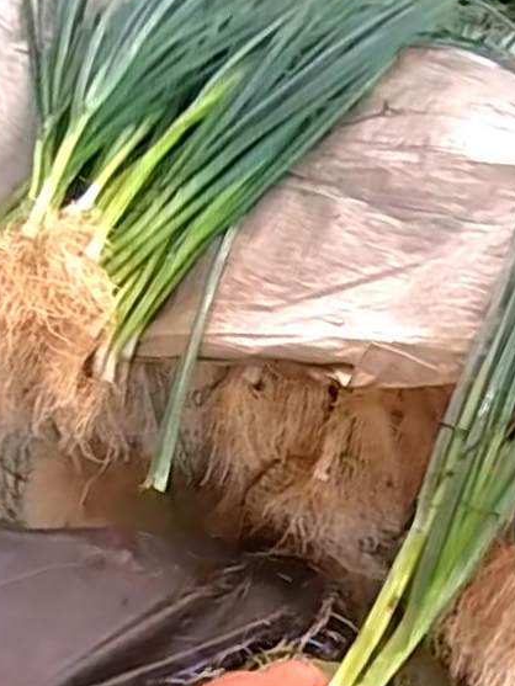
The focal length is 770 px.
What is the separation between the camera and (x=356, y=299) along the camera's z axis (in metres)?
0.65

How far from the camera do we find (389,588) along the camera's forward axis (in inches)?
18.03

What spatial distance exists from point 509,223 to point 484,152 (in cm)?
9.2

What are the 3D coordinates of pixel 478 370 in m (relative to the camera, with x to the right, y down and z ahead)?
(0.155, 0.019, 0.539)

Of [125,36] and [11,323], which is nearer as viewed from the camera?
[11,323]

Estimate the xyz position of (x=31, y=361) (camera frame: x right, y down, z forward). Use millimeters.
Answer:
(-197, 16, 678)

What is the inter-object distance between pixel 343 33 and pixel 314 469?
0.47 metres

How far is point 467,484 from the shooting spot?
0.48 metres

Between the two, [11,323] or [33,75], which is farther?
[33,75]

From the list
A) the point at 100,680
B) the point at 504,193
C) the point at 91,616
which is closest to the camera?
the point at 100,680

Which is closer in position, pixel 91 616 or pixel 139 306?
pixel 91 616

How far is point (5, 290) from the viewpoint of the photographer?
25.44 inches

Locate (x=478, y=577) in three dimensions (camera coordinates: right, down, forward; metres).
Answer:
(0.155, 0.164, 0.534)

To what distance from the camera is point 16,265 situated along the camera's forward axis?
0.65 meters

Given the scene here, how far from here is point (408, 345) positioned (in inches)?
23.07

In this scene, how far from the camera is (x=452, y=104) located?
2.489ft

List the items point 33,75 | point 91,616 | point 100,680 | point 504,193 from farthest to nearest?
point 33,75 > point 504,193 > point 91,616 > point 100,680

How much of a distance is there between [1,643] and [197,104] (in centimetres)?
52.0

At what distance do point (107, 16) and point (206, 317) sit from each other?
371mm

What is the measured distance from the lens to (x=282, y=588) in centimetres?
63.8

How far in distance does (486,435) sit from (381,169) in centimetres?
31.2

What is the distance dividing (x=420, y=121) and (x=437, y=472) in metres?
0.39

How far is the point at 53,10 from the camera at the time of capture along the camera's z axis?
0.83m
